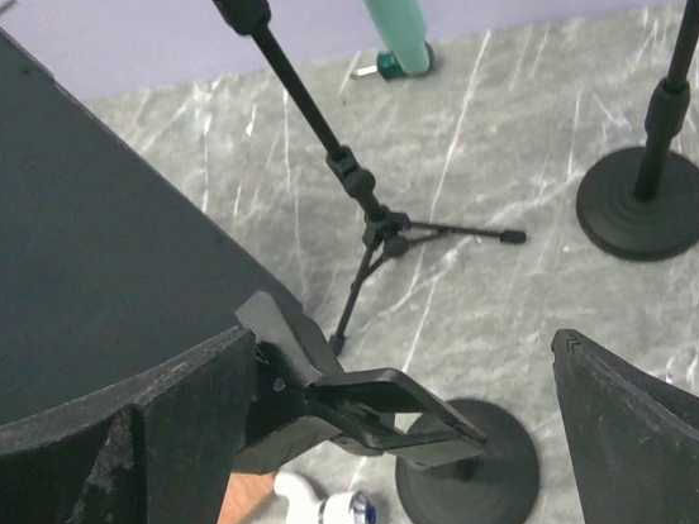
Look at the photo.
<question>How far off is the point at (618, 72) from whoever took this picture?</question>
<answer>about 51.0 cm</answer>
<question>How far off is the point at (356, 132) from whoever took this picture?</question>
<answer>about 59.2 cm</answer>
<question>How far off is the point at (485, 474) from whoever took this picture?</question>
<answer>about 39.3 cm</answer>
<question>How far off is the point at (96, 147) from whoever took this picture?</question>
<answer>about 37.7 cm</answer>
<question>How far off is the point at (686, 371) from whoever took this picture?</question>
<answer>about 38.4 cm</answer>
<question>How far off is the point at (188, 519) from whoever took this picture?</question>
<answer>about 11.3 cm</answer>
